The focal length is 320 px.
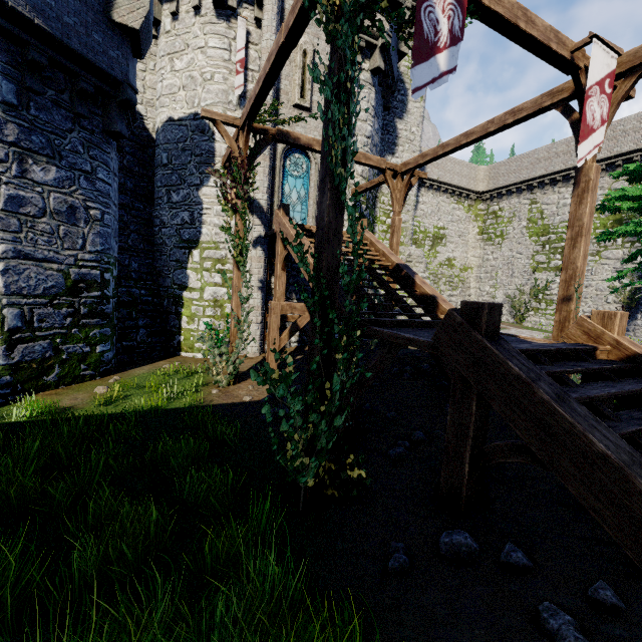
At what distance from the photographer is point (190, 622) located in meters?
2.34

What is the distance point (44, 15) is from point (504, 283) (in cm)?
3462

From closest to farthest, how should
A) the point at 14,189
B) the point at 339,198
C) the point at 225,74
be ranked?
the point at 339,198 → the point at 14,189 → the point at 225,74

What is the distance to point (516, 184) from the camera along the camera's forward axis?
1195 inches

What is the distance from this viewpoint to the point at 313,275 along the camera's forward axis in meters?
3.96

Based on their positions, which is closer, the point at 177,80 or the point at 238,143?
the point at 238,143

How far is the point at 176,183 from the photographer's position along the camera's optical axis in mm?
12898

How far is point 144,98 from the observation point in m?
13.9

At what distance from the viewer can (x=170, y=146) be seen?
1288cm

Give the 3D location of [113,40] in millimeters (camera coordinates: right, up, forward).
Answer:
(-5536, 7492, 8578)

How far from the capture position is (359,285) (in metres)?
7.96

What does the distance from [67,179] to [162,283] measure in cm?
556

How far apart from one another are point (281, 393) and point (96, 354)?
847 centimetres

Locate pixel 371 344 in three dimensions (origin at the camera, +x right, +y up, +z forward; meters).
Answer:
(2.17, -1.01, 13.73)

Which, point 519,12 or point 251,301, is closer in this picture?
point 519,12

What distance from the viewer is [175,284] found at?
13.2 metres

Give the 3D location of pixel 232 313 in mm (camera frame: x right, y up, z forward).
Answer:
(-2701, 229, 9766)

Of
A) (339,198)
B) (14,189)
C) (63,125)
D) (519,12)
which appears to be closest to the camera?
(339,198)

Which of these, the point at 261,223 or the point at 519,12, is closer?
the point at 519,12

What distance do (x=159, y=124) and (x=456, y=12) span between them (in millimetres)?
12752

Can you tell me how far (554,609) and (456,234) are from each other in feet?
117

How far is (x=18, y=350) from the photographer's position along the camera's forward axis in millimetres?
7676

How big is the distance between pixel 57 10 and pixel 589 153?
11671 millimetres
